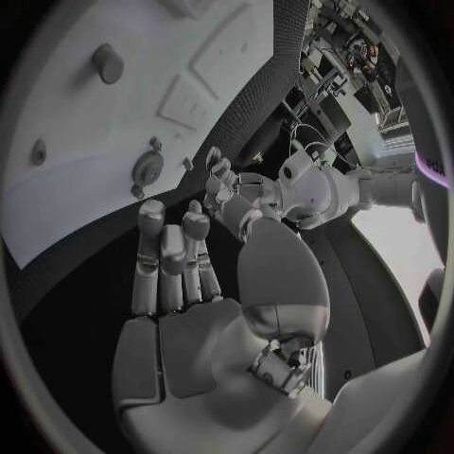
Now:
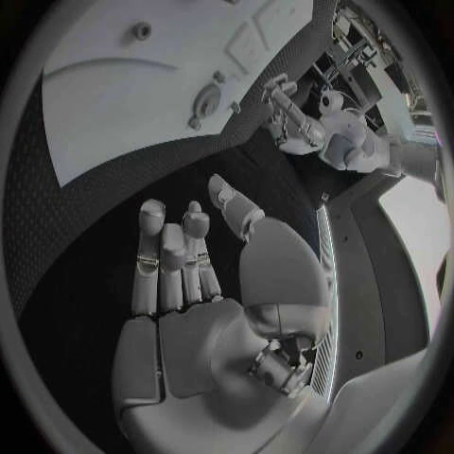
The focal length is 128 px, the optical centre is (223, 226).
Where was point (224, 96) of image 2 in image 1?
[169, 158]
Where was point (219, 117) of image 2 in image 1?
[169, 178]
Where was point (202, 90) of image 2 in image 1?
[140, 159]
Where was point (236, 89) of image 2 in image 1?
[183, 148]
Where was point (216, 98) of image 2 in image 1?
[157, 165]
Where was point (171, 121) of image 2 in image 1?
[110, 196]
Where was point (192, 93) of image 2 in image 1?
[127, 166]
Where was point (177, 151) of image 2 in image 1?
[126, 216]
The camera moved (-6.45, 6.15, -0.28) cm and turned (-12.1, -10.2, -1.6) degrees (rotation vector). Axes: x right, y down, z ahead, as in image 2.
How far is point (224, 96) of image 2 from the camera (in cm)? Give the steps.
In image 1: (169, 158)
Lens distortion: too large to triangulate
Depth: about 22.2 cm
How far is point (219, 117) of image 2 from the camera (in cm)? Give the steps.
In image 1: (169, 178)
Lens distortion: too large to triangulate
Depth: about 28.3 cm
